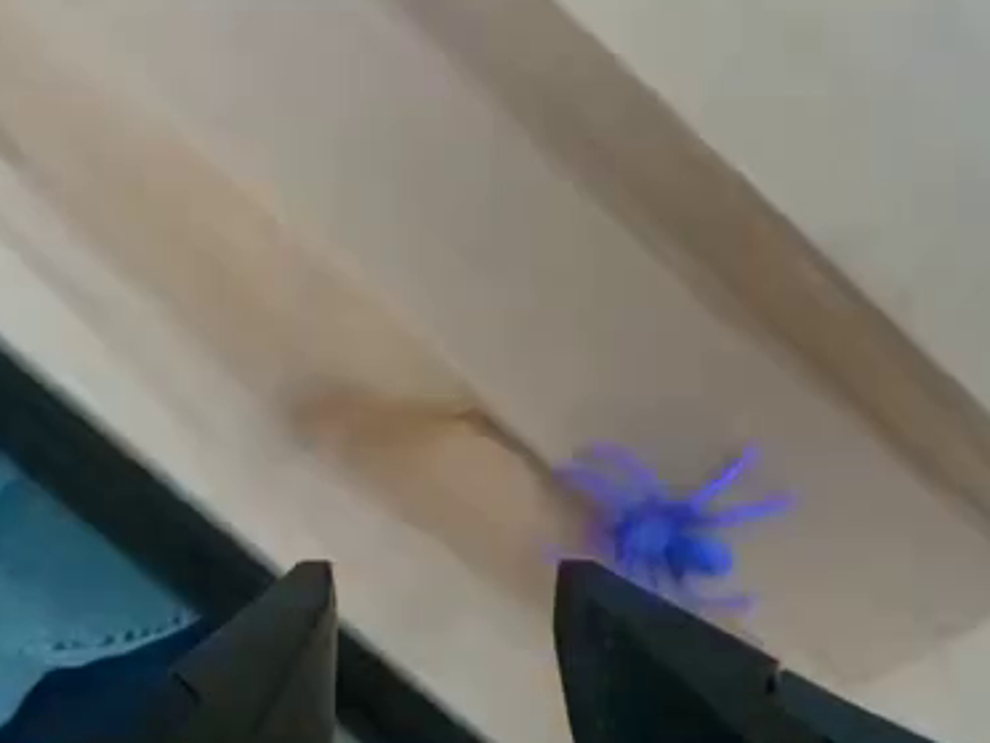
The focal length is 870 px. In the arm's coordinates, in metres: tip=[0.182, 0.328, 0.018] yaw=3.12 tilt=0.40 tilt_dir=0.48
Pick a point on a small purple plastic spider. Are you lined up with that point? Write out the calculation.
Small purple plastic spider: pixel (653, 539)
Going straight down, the gripper lands at: (503, 486)
Error right in the picture ≈ 0.022 m
Error up in the picture ≈ -0.005 m
Picture right, in the arm's axes = (cos(yaw), sin(yaw)) = (cos(3.12), sin(3.12)) = (-1.000, 0.022)
Picture up, in the arm's axes = (-sin(yaw), cos(yaw)) = (-0.022, -1.000)
Move = error right * picture right + error up * picture up = 0.022 * (-1.000, 0.022) + (-0.005) * (-0.022, -1.000) = (-0.022, 0.005) m
Goal = tip + move = (0.182, 0.328) + (-0.022, 0.005) = (0.160, 0.333) m
Length of the move = sqrt((-0.022)^2 + 0.005^2) = 0.023 m
Lined up (within 0.02 m)? 0.023 >= 0.02, so no
